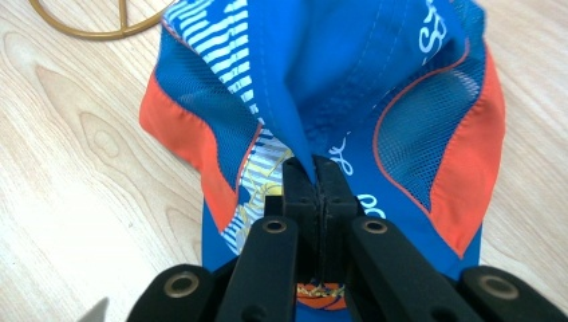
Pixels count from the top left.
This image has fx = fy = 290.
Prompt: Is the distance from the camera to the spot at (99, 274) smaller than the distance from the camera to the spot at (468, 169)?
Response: no

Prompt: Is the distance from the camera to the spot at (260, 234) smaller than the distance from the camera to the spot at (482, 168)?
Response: yes

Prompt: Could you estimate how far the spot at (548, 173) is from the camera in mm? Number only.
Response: 169

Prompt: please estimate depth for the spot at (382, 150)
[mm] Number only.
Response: 162

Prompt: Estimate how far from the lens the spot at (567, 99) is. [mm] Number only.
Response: 175

